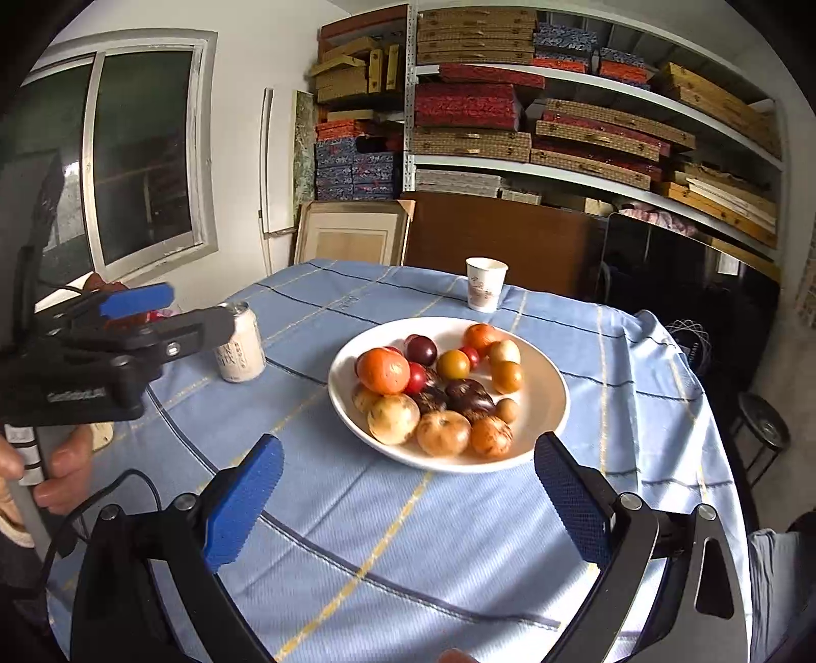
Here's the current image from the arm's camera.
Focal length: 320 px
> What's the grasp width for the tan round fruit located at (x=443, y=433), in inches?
approx. 1.8 inches
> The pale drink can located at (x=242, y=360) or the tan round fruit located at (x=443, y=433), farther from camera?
the pale drink can
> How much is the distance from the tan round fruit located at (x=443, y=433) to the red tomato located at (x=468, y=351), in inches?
approx. 5.7 inches
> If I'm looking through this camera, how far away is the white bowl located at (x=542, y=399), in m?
approx. 0.324 metres
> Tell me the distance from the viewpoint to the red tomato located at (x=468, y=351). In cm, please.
approx. 37.3 centimetres
